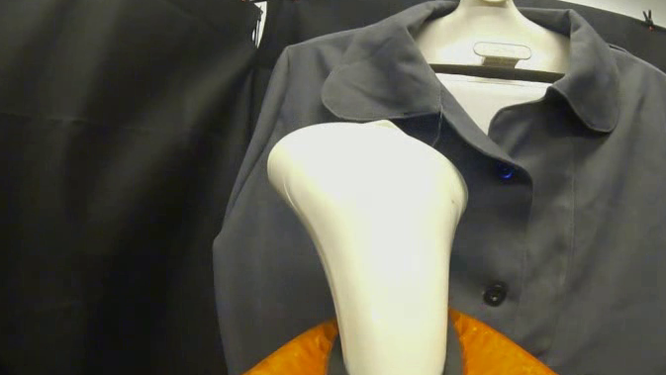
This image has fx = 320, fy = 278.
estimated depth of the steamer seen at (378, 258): 11.4 cm
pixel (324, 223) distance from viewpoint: 12.6 cm
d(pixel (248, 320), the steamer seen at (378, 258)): 17.7 cm
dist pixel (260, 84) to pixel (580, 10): 132.5 cm
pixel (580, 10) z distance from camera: 77.9 cm
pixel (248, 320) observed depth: 23.7 cm
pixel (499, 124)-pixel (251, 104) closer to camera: pixel (499, 124)
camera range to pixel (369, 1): 107.1 cm
